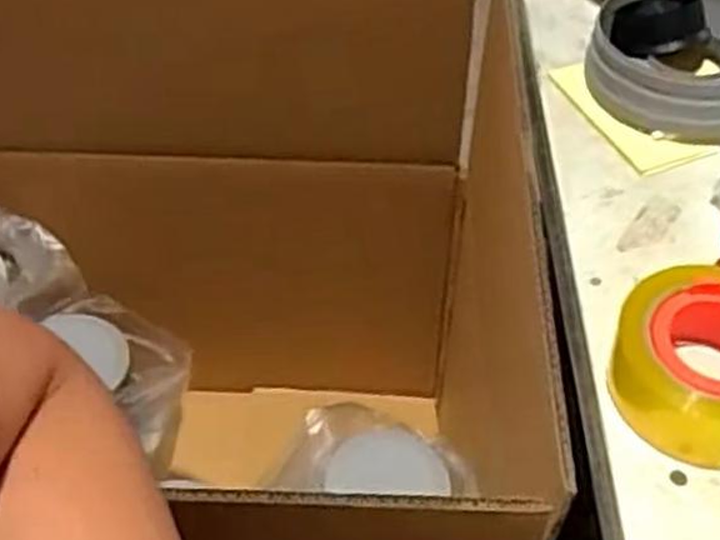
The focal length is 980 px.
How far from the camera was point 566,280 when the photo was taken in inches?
25.92

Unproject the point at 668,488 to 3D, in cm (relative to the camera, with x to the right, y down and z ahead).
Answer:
(17.0, 12.0, 56.3)

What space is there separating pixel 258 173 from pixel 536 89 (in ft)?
1.129

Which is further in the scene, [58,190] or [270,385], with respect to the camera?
[270,385]

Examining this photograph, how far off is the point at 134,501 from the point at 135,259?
77.0 centimetres

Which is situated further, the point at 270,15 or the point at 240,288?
the point at 240,288

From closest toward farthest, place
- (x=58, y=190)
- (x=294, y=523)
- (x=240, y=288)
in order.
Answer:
(x=294, y=523) → (x=58, y=190) → (x=240, y=288)

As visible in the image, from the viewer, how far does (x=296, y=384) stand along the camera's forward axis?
1258 mm

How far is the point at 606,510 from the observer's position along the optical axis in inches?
21.81

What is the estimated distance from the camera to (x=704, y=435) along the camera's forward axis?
0.561 m

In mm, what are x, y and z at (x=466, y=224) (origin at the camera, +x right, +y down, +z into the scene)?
(109, -48, 1011)

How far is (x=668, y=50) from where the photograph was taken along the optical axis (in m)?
0.753

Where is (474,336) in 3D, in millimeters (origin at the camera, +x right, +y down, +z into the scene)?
(128, 74, 1126)

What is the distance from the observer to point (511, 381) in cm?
114.4

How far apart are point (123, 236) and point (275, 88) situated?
295 millimetres

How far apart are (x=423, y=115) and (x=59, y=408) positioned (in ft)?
1.934

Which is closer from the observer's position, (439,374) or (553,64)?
(553,64)

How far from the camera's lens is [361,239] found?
1063 mm

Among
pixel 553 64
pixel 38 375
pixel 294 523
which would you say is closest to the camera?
pixel 38 375

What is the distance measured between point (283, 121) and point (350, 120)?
0.218 feet

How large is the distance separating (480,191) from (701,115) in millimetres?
280

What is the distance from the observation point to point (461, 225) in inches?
39.94

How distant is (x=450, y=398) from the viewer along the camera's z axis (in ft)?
3.875
